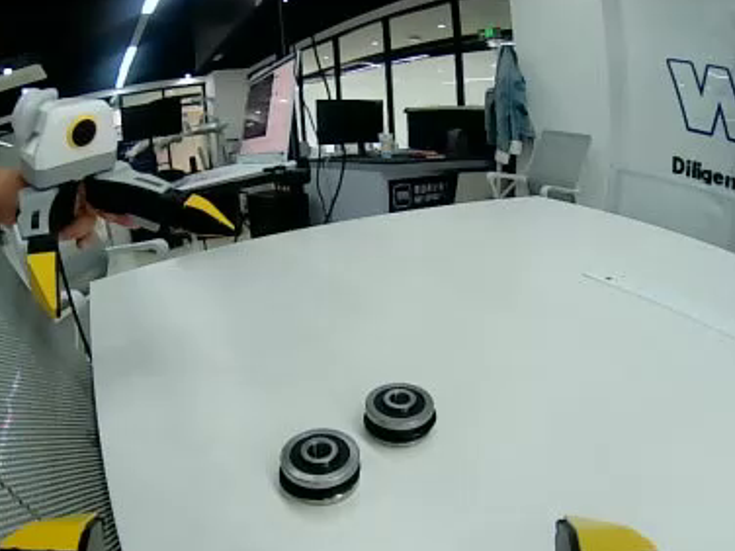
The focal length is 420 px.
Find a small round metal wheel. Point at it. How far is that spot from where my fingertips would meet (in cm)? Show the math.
Where the fingertips would meet: at (327, 518), depth ≈ 12.5 cm
Small round metal wheel: at (321, 466), depth ≈ 19.9 cm
Forward = object depth − fingertip depth = 19.9 − 12.5 = 7.4 cm
Right of the fingertips ≈ -0.1 cm
Down from the fingertips ≈ 0.6 cm
Total distance = √(forward² + right² + down²) = √(7.4² + (-0.1)² + 0.6²) = 7.4 cm
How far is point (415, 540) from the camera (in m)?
0.170
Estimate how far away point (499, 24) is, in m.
2.441
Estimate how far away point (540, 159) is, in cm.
204.1
